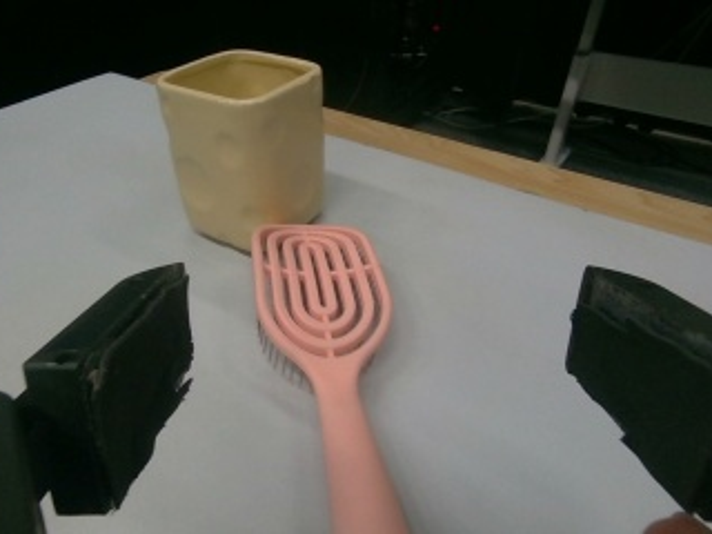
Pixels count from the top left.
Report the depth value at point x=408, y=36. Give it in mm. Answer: I'd say 1729 mm.
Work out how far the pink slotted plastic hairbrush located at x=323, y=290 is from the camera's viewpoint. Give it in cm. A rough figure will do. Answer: Somewhere near 26 cm.
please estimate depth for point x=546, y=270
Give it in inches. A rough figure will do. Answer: Approximately 13 in.
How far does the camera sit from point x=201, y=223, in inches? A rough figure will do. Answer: About 13 in.
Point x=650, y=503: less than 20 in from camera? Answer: Yep
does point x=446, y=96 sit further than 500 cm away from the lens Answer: Nope
